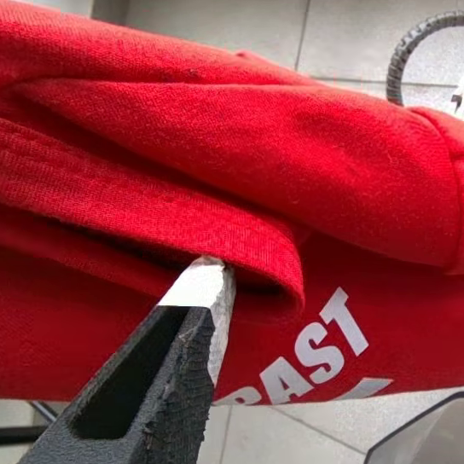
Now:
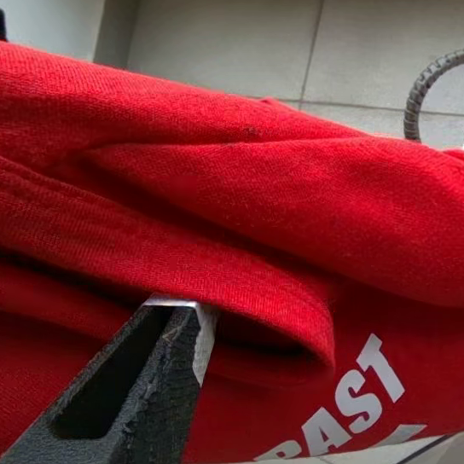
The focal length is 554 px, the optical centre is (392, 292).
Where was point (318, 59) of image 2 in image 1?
[311, 33]
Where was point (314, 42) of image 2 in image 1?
[306, 15]
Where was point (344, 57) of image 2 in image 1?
[336, 31]
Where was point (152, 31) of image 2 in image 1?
[145, 11]
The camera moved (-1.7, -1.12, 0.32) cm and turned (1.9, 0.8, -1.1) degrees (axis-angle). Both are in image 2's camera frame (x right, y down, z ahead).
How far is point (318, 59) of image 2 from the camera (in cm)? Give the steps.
Match in image 1: (311, 33)
Lens distortion: small
Corrected for the turn = (311, 33) rotated by (-1.9, -0.8, 1.1) degrees = (309, 53)
Shift in x = 309 − 318 = -9 px, too small to triangulate
Depth by eye ≈ 101.1 cm
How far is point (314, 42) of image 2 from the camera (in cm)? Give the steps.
Match in image 1: (306, 15)
Lens distortion: small
Corrected for the turn = (306, 15) rotated by (-1.9, -0.8, 1.1) degrees = (305, 35)
Shift in x = 305 − 314 = -9 px, too small to triangulate
Depth by eye ≈ 101.9 cm
